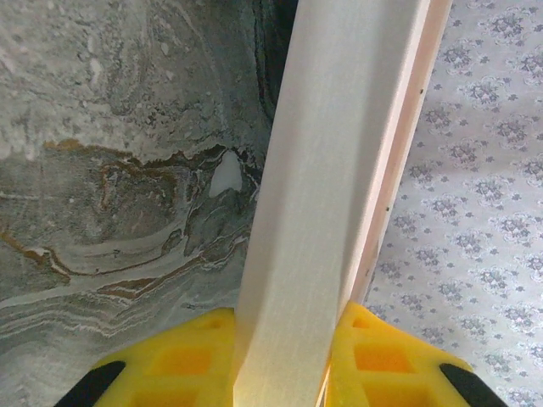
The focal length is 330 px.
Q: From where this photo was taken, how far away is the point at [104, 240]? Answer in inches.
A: 3.5in
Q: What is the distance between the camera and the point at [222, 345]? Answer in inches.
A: 2.8in
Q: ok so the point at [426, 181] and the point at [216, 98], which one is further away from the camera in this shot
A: the point at [426, 181]
